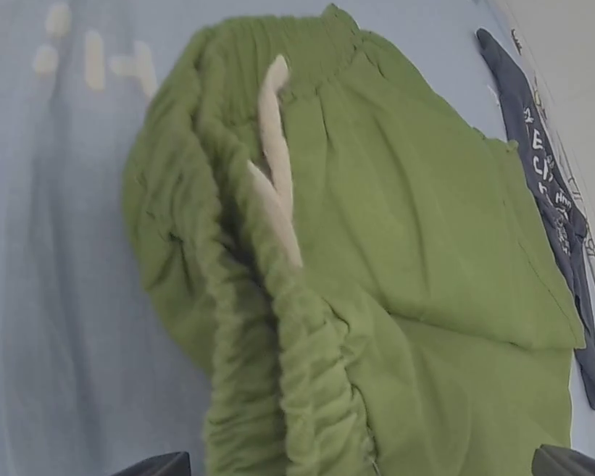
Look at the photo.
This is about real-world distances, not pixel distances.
Estimate the distance that separates point (246, 6) and point (591, 263). Tell me briefly.
Roughly 92.1cm in a straight line.
Need to know if point (593, 429) is further from the camera than point (246, 6). Write 1 for yes and 0 for no.
1
How far is point (458, 353) from point (526, 122)? Answer in a sentence.
The distance is about 53.9cm.
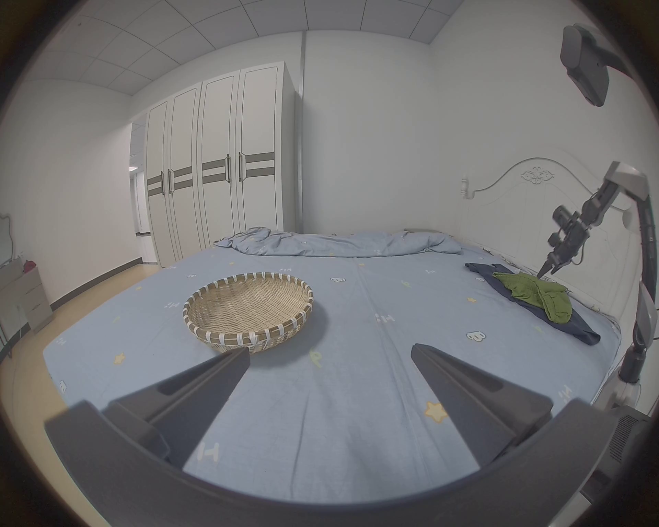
Estimate the distance that separates point (354, 154) and point (350, 269). Tell me briefly.
Roughly 148.2cm in a straight line.
Need to know if point (439, 306) is further from the camera than point (301, 142). Write 1 for yes and 0 for no.
0
How far is point (301, 142) from point (363, 412)? Answer in a sentence.
The distance is about 204.5cm.
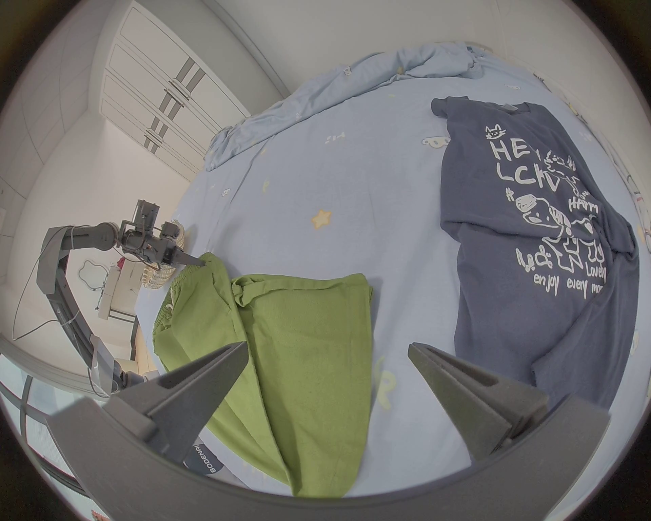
Estimate the distance that separates point (453, 222) and point (426, 404). Tell me briefly.
Roughly 18.7cm in a straight line.
Need to know if point (358, 288) is further from the camera than point (284, 266). Write 1 for yes and 0 for no.
0
How far is point (358, 288) from point (475, 319)? Answer in a sentence.
The distance is about 11.7cm.
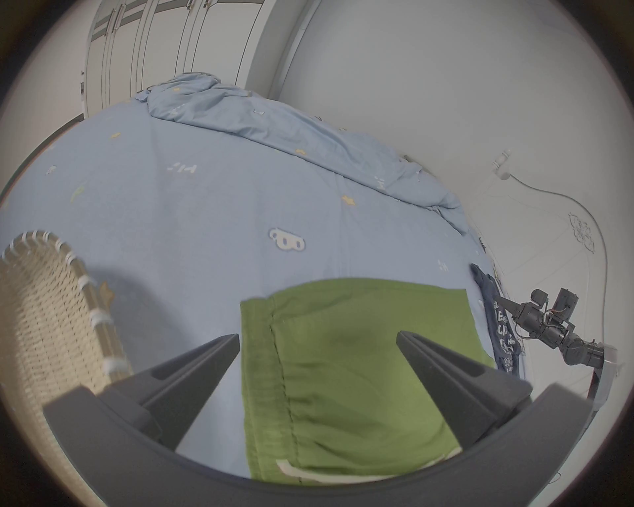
Estimate the distance that separates point (192, 164) and point (181, 178). Tell me briefly.
Roughly 4.3cm in a straight line.
Need to know if point (382, 187) is further from the camera than point (410, 240). Write 1 for yes and 0 for no.
1
How far is point (410, 240) from point (382, 187)? Answer in a sentence.
The distance is about 18.1cm.
